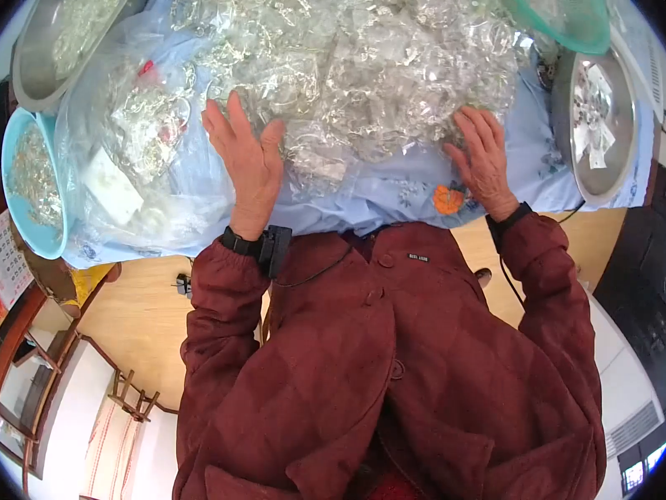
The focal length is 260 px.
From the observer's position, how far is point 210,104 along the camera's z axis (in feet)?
0.84

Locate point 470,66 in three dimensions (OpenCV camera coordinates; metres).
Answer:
(0.173, -0.228, 0.221)

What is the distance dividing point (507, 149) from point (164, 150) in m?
0.54

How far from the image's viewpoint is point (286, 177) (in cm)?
35.5

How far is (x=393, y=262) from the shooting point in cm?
31.9

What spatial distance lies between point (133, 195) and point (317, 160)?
29.6cm

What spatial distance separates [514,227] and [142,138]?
0.55 metres

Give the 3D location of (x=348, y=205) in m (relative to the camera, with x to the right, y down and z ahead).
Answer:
(0.023, -0.063, 0.359)

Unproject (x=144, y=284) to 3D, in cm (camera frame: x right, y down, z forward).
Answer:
(-123.2, 23.1, 133.1)

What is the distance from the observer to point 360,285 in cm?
28.4

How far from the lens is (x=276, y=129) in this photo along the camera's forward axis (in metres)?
0.26

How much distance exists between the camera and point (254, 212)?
298 millimetres

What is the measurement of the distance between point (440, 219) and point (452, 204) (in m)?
0.04

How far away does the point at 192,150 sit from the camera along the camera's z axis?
0.31 metres

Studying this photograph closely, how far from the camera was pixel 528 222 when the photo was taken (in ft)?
0.89

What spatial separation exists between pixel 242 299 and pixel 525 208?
41.9 centimetres

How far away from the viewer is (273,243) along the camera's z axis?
0.32m

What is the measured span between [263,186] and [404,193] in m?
0.21
